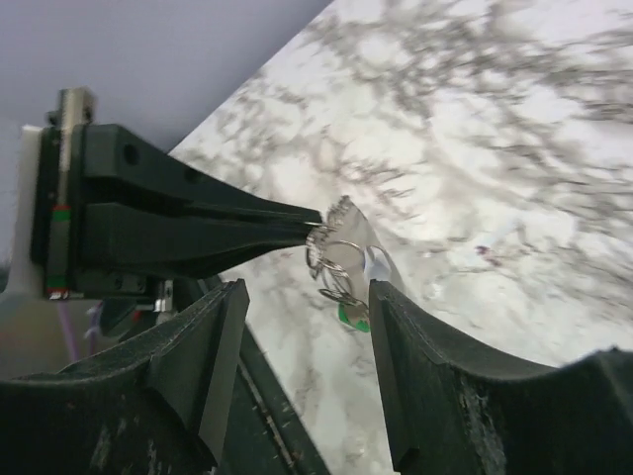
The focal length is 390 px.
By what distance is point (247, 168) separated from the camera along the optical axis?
535 mm

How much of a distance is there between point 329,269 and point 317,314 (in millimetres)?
182

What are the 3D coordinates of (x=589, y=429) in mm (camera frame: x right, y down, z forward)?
(23, 16, 33)

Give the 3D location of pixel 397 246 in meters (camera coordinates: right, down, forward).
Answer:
(0.073, 0.006, 0.364)

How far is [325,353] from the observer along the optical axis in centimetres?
34.4

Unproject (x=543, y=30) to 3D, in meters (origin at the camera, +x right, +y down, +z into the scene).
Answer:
(0.241, -0.226, 0.412)

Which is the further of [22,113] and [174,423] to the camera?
[22,113]

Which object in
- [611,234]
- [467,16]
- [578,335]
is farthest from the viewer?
[467,16]

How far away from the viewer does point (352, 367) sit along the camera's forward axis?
326mm

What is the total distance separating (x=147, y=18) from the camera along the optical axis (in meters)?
0.594

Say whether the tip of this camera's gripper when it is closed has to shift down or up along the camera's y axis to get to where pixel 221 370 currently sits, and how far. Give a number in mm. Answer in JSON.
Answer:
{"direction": "down", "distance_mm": 19}

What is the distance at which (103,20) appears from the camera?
56.8 centimetres

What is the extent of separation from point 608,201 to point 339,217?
230mm

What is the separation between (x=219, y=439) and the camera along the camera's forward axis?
11.3 centimetres

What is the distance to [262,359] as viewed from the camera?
1.229 feet

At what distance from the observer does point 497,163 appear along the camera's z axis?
0.358m

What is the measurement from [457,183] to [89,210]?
12.54 inches

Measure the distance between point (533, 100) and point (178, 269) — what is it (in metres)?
0.364

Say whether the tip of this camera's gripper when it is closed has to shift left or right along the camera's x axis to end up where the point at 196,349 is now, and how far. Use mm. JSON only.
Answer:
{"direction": "left", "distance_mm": 24}

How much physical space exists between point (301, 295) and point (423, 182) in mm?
166

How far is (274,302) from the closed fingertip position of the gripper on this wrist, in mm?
257

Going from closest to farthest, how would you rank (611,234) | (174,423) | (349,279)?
(174,423) < (349,279) < (611,234)

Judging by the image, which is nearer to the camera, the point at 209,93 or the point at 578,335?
the point at 578,335

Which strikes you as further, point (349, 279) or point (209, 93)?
point (209, 93)

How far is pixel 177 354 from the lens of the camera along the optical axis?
83mm

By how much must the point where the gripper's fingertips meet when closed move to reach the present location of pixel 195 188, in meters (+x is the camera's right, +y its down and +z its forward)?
(-0.049, -0.042, 0.021)

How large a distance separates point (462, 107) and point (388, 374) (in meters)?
0.373
